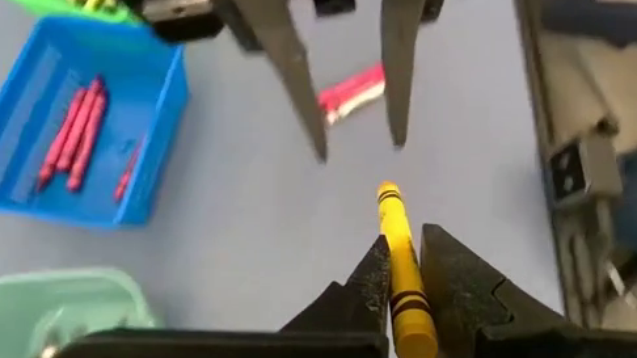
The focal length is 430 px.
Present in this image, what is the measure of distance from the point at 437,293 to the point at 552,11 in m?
0.928

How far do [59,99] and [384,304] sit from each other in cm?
36.1

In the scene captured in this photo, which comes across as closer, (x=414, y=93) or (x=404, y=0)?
(x=404, y=0)

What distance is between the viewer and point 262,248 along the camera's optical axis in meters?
0.318

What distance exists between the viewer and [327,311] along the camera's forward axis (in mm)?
64

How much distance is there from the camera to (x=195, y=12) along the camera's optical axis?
0.635 ft

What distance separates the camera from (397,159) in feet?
1.127

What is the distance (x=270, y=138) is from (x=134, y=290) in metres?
0.155

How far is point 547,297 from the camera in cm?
30.3

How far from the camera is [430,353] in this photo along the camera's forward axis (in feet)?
0.236

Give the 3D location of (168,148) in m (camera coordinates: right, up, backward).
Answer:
(-0.117, 0.024, -0.341)

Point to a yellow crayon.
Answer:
(401,277)

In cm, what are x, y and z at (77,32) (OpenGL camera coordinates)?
(-18.3, 11.2, -33.4)

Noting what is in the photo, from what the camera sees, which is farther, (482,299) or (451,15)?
(451,15)

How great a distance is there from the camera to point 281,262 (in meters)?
0.314

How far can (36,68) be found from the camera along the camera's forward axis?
32.3 centimetres

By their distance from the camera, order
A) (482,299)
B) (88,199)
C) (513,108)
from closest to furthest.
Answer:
1. (482,299)
2. (88,199)
3. (513,108)

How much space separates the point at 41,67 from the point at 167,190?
12.9cm

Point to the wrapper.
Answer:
(409,307)
